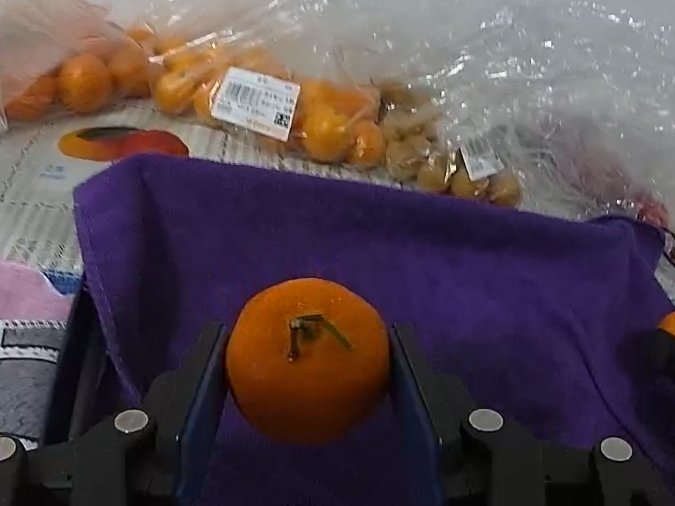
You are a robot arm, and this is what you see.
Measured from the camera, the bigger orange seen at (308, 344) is ninety-seven millimetres away.
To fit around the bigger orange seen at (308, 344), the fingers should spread thirty-eight millimetres.
